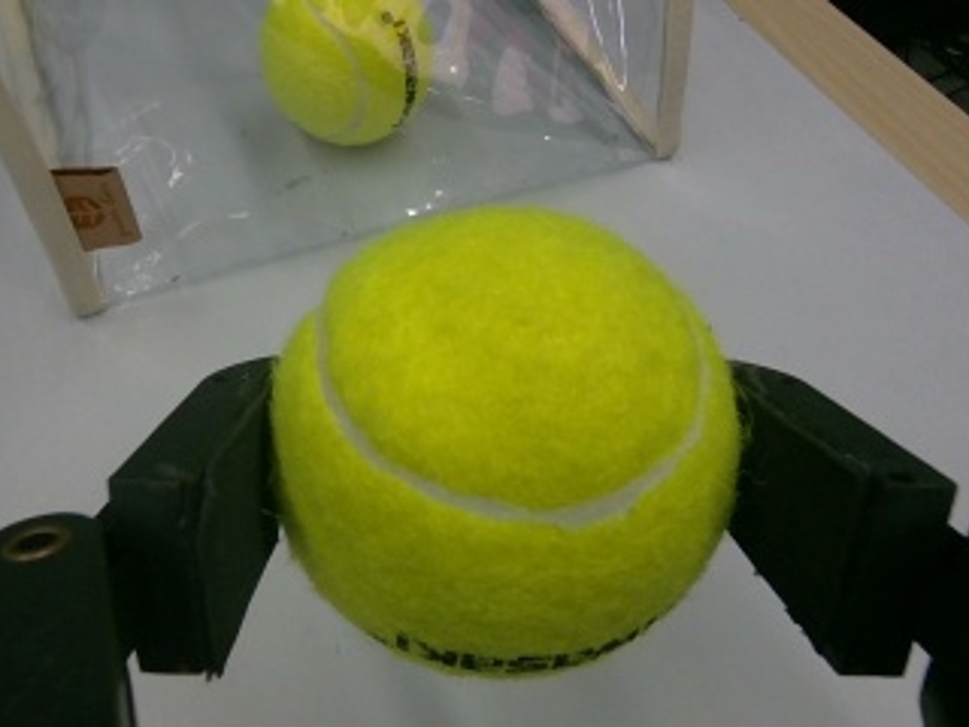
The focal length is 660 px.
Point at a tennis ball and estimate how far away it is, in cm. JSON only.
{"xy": [507, 431], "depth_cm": 5.5}
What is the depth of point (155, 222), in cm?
24.9
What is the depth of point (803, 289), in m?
0.256
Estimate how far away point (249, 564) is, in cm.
7.5
